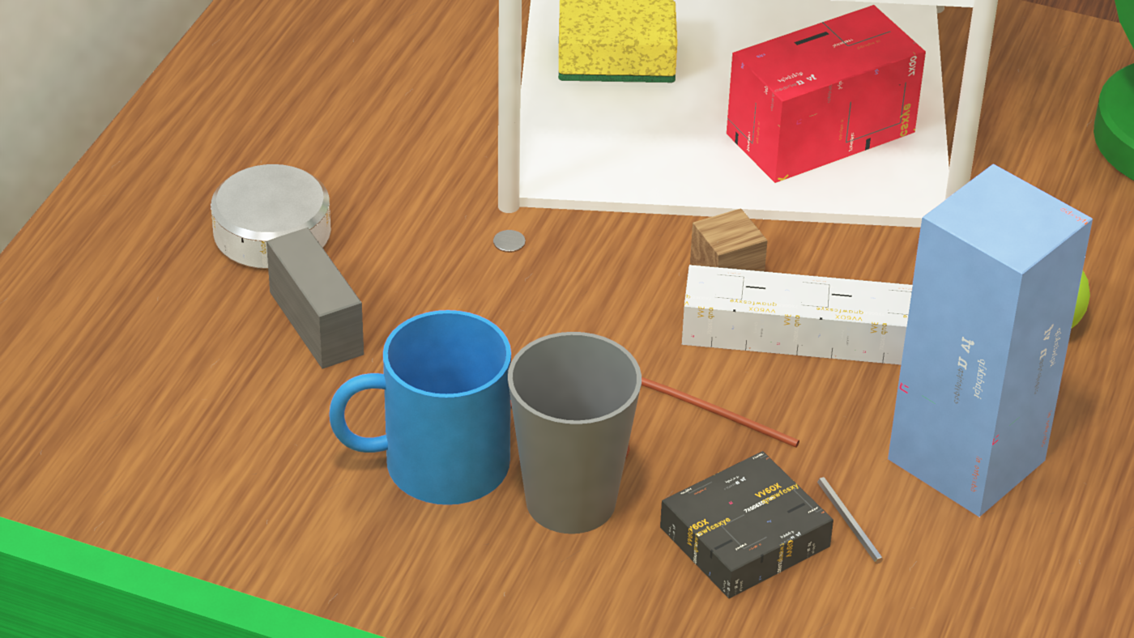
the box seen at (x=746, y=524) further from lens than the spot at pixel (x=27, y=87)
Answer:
No
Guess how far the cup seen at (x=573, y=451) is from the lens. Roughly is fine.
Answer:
Approx. 170 centimeters
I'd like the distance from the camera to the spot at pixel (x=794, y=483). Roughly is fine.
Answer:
Approx. 176 centimeters
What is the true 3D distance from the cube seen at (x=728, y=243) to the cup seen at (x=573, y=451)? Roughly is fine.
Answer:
Approx. 28 centimeters
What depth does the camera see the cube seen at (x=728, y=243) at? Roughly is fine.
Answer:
Approx. 192 centimeters
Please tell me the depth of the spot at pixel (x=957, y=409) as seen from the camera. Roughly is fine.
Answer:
Approx. 174 centimeters
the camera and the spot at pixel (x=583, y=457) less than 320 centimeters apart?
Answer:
Yes
